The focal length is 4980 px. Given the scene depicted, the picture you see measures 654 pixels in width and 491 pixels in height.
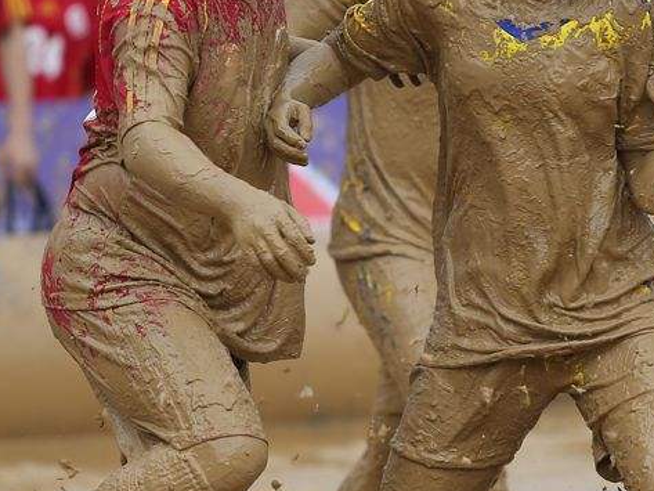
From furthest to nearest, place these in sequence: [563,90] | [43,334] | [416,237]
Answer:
[43,334] > [416,237] > [563,90]

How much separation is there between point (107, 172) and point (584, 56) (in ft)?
3.92

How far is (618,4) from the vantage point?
10.9 meters

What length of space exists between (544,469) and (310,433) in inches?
75.5

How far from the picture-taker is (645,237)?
36.5 feet

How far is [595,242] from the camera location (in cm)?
1092

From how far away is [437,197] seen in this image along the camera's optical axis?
1134 cm

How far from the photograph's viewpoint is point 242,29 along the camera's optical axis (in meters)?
11.1

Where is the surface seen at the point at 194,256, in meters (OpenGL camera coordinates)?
(-0.30, -0.02, -11.24)

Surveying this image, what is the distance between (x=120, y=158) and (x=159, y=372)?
0.48m

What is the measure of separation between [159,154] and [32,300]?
9.71 meters

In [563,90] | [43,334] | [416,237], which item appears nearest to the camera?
[563,90]

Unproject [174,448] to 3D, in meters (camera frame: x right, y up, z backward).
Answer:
(-0.33, -0.44, -10.84)

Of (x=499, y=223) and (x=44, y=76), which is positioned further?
(x=44, y=76)

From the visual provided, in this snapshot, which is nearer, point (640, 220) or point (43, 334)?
point (640, 220)

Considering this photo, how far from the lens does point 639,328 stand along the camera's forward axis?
35.8ft

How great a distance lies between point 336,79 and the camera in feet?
37.3

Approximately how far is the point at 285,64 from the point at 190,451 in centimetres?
109

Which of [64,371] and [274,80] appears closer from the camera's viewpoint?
[274,80]

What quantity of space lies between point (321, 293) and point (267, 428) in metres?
0.62

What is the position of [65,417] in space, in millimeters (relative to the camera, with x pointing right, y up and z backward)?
(-1059, -695, -20199)

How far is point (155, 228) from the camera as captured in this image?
1120 centimetres

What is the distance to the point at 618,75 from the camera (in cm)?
1084
